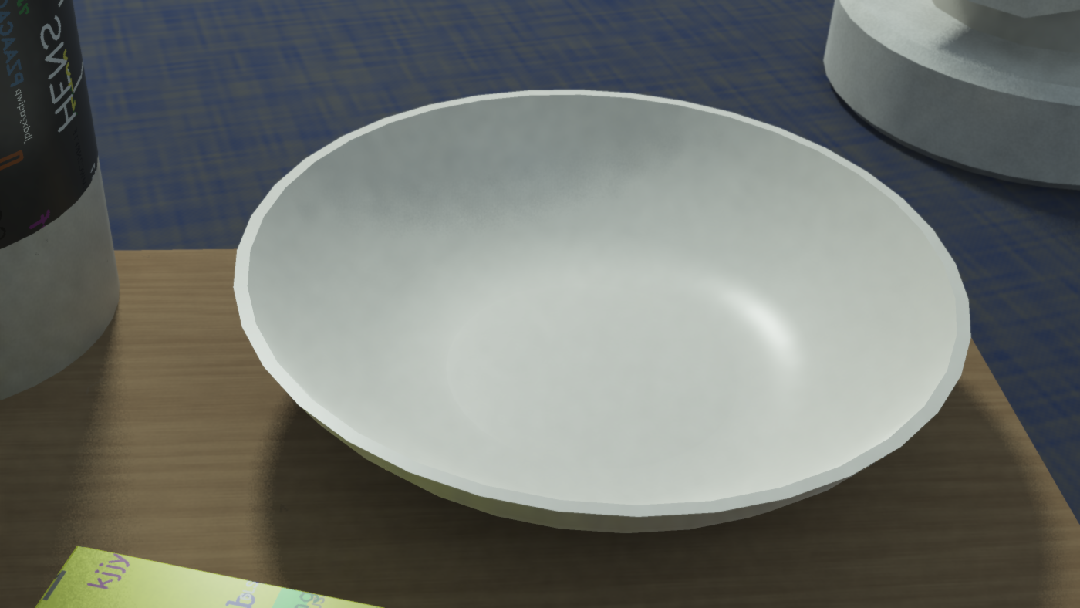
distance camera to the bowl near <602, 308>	35.1 centimetres
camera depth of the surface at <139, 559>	24.0 centimetres
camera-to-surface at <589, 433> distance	31.1 centimetres
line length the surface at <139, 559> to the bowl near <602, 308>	14.9 centimetres
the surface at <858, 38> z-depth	44.1 centimetres
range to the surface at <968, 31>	43.1 centimetres
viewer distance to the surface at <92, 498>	29.2 centimetres
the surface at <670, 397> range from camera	32.3 centimetres
